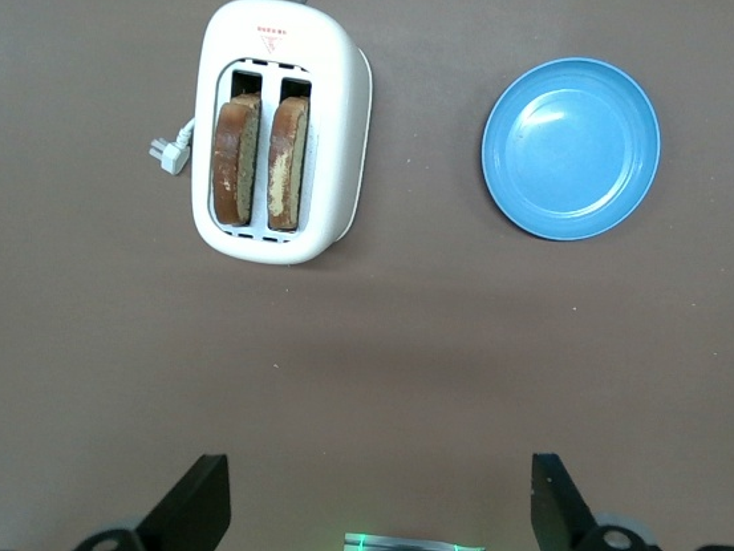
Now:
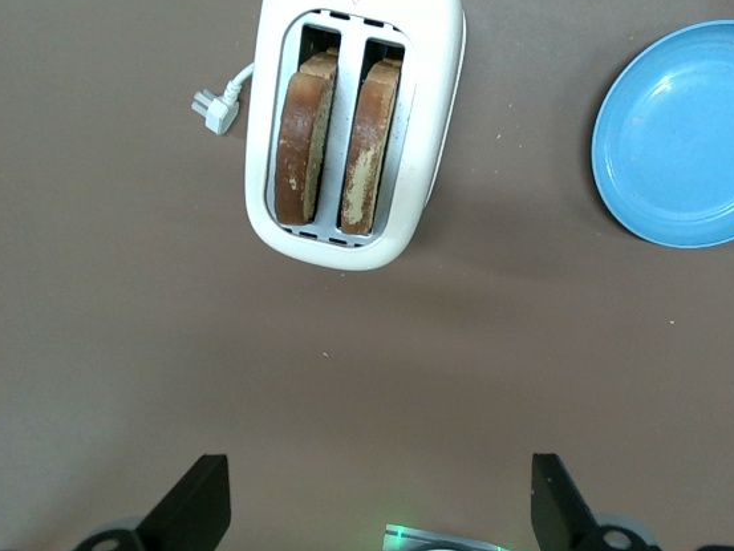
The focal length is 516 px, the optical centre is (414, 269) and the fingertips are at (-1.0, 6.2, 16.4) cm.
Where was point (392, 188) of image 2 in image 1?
[310, 192]
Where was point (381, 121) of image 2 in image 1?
[291, 132]
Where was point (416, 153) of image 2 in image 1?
[327, 163]
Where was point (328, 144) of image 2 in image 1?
[257, 160]
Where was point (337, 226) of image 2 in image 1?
[268, 225]
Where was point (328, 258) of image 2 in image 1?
[263, 254]
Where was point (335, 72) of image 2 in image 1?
[258, 104]
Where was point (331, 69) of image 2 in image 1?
[255, 101]
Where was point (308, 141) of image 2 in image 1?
[237, 151]
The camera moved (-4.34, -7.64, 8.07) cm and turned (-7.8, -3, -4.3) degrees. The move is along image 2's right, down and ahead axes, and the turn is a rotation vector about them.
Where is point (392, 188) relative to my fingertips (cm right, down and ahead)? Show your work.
Same point in image 1: (310, 192)
Lens distortion: small
With the camera's turn undone = (310, 192) rotated by (7.8, 3, 4.3) degrees = (344, 112)
Shift in y = 112 - 188 = -76 px
Pixels from centre = 112 - 269 = -157 px
Depth = (focal length * move down - pixels from centre * move ahead) / shift = (516 * (-7.64) - (-157) * 8.07) / (-76) = (-3942.24 - (-1266.99)) / (-76) = -2675.25 / (-76) = 35.2 cm
Right of the camera = (x - centre x) * depth / focal length = (392 - 414) * 35.2 / 516 = -1.5 cm
Down from the camera = (y - centre y) * depth / focal length = (188 - 269) * 35.2 / 516 = -5.5 cm
Offset = (right, down, depth) - fingertips = (-1.5, -5.5, 35.2) - (-1.0, 6.2, 16.4) = (-0.5, -11.7, 18.8) cm
Between the fingers? no
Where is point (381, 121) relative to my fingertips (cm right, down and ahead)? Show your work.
Same point in image 1: (291, 132)
Lens distortion: small
With the camera's turn undone = (291, 132) rotated by (7.8, 3, 4.3) degrees = (328, 47)
Shift in y = 47 - 121 = -74 px
Pixels from centre = 47 - 269 = -222 px
Depth = (focal length * move down - pixels from centre * move ahead) / shift = (516 * (-7.64) - (-222) * 8.07) / (-74) = (-3942.24 - (-1791.54)) / (-74) = -2150.7 / (-74) = 29.1 cm
Right of the camera = (x - centre x) * depth / focal length = (381 - 414) * 29.1 / 516 = -1.9 cm
Down from the camera = (y - centre y) * depth / focal length = (121 - 269) * 29.1 / 516 = -8.3 cm
Offset = (right, down, depth) - fingertips = (-1.9, -8.3, 29.1) - (-1.0, 6.2, 16.4) = (-0.9, -14.5, 12.7) cm
Between the fingers? no
